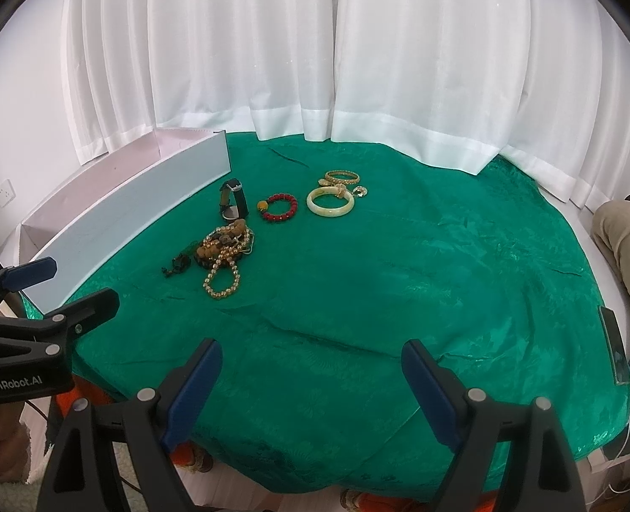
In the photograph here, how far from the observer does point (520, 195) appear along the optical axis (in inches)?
19.67

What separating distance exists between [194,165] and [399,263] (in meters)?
0.415

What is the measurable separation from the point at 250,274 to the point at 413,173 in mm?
391

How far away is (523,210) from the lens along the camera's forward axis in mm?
447

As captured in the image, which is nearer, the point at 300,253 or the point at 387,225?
the point at 300,253

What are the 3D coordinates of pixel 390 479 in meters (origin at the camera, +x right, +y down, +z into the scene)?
(0.066, 0.192, 0.154)

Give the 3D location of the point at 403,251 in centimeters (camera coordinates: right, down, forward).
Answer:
(12.5, -0.7, 35.1)

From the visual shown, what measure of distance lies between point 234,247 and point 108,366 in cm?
23.1

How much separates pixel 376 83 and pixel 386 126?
4.87 inches

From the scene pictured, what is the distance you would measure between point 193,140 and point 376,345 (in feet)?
1.851

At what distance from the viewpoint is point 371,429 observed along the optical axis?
188 mm

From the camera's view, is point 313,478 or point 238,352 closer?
point 313,478

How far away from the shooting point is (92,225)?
0.301 metres

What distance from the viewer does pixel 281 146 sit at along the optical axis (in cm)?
64.1

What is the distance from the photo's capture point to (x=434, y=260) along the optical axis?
1.105 ft

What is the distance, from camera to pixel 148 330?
0.831ft

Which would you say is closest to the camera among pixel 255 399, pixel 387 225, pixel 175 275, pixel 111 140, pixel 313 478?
pixel 313 478

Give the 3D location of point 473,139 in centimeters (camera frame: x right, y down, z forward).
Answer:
(39.1, -29.2, 51.0)

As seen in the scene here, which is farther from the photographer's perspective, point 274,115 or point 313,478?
point 274,115

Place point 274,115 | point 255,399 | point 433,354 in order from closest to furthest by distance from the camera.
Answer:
point 255,399, point 433,354, point 274,115

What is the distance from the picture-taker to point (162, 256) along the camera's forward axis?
347 mm

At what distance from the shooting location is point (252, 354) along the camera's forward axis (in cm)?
24.2

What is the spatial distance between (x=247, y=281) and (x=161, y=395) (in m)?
0.252
